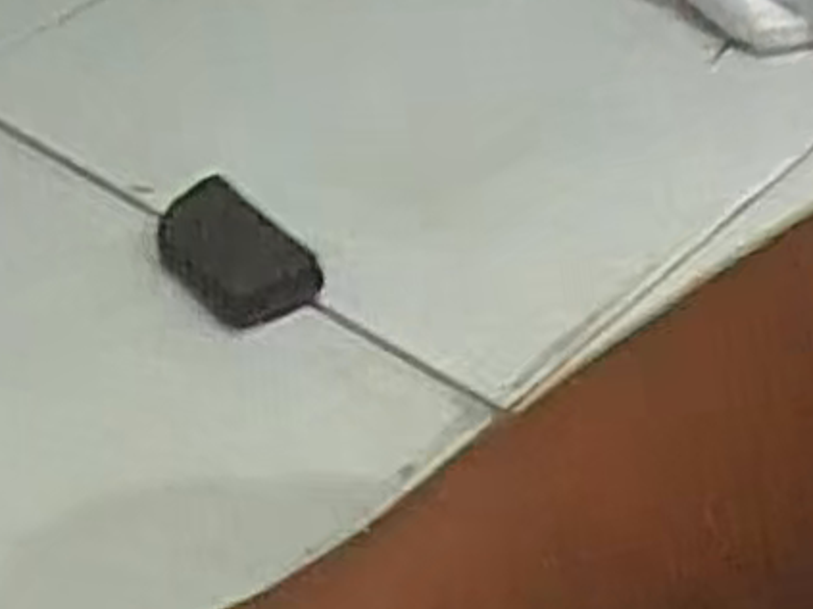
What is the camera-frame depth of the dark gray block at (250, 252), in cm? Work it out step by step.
Edges: (179, 195), (314, 305)
Physical size across the view ≈ 8.0 cm
Size in pixels = √((314 − 179)² + (305 − 195)²) = 174 px
Focal length ≈ 1450 px
Distance = focal length × physical size / size in pixels = 1450 × 8.0 / 174 = 66.7 cm
